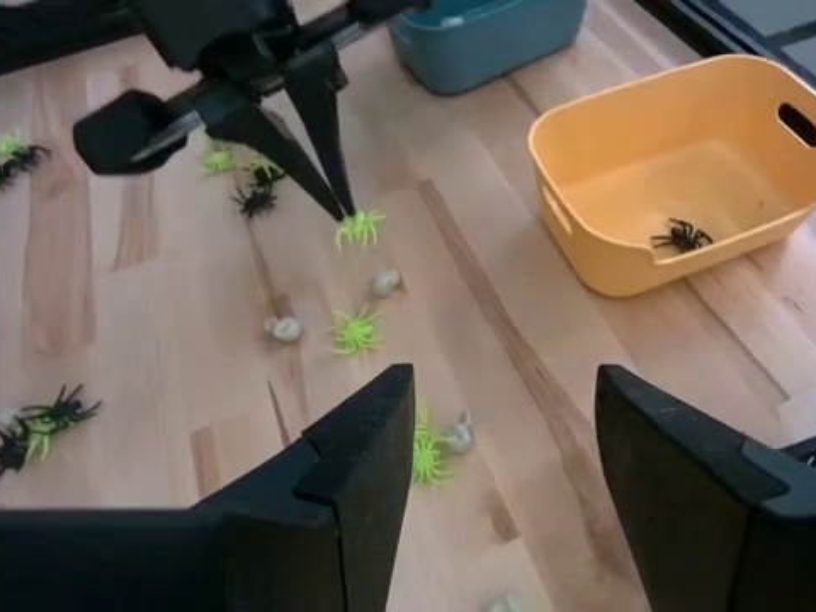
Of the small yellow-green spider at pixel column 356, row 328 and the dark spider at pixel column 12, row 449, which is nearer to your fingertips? The small yellow-green spider
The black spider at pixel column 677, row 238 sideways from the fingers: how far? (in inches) Right: 4.3 inches
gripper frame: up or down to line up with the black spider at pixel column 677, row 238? Down
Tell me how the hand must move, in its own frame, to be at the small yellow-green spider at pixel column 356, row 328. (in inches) Left: 2.7 inches; down: 2.5 inches; forward: 7.1 inches
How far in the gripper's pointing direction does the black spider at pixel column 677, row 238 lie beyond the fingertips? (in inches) 8.2 inches
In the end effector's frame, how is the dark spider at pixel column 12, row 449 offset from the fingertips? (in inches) Left: 9.4 inches; down: 4.4 inches; forward: 5.3 inches
